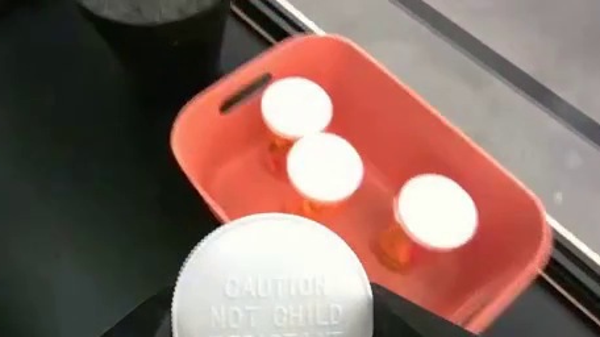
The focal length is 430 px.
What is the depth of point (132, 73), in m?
0.335
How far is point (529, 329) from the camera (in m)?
0.285
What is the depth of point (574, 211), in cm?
114.9
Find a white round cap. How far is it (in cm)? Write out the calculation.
Pixel: (271, 307)
Opposite edges: (173, 317), (371, 317)
Apparent size = 371 - 173 = 198 px
Real size ~ 4.3 cm
Depth = focal length * real size / apparent size = 430 * 4.3 / 198 = 9.3 cm
